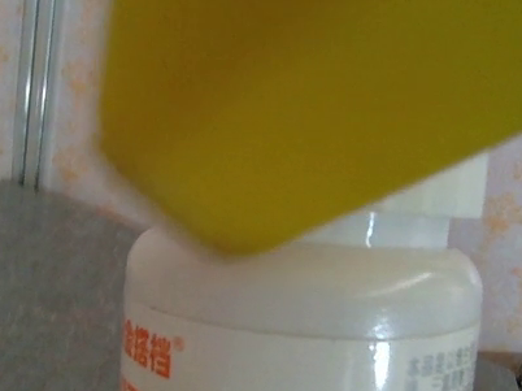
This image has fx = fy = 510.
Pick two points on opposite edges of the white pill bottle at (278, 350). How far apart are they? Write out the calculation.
True span ≈ 4.3 cm
Endpoints: (123, 346), (474, 357)
Apparent span = √((474 − 123)² + (357 − 346)²) = 351 px
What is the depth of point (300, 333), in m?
0.051
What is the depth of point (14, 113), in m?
0.691
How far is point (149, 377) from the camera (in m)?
0.057
